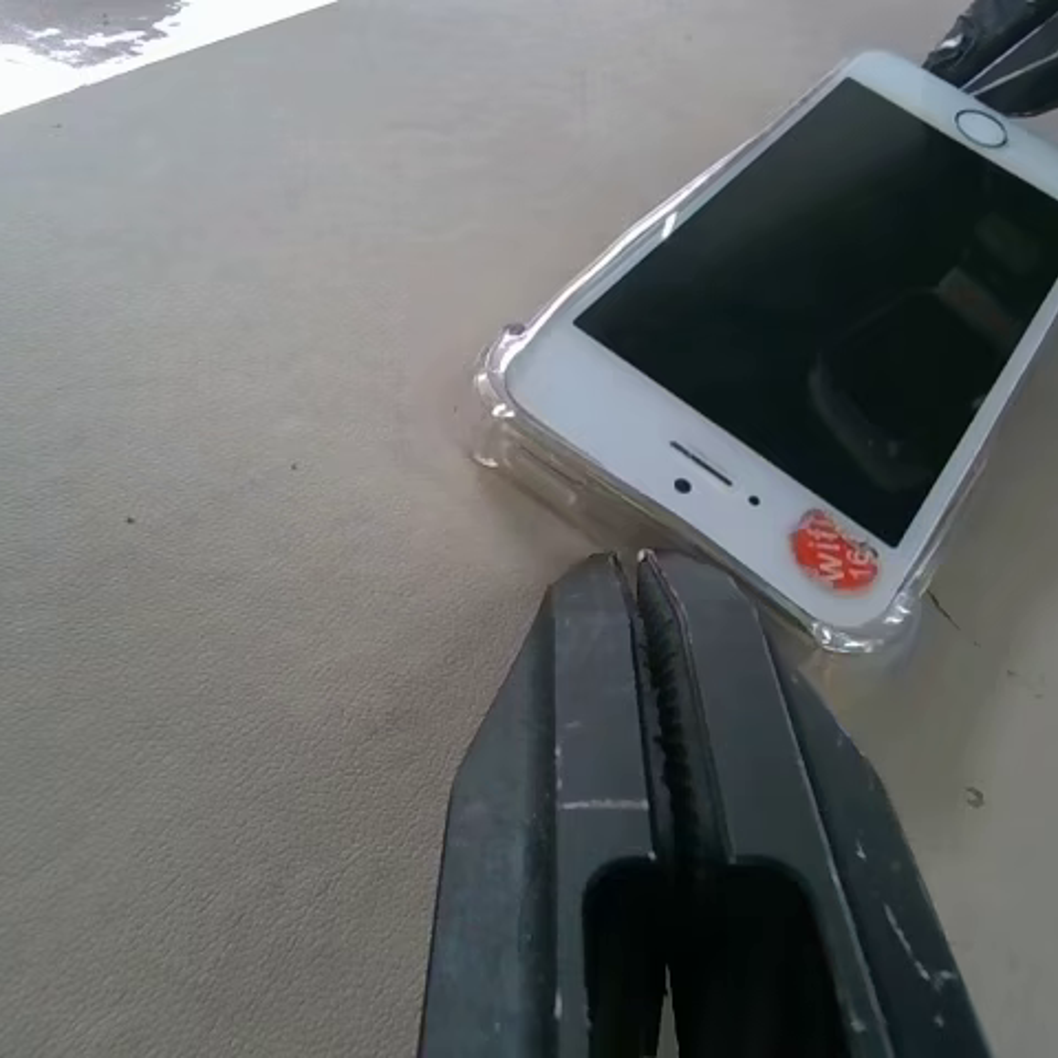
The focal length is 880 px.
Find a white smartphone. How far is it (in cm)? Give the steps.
Position in the image: (799, 364)
Edge pixels: (671, 199), (993, 423)
Size in pixels = √((993 − 671)² + (423 − 199)²) = 392 px
Physical size ≈ 5.7 cm
Distance = focal length × physical size / size in pixels = 880 × 5.7 / 392 = 12.8 cm
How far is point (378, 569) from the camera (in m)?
0.10
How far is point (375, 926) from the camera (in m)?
0.08
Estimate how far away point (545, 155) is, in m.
0.15
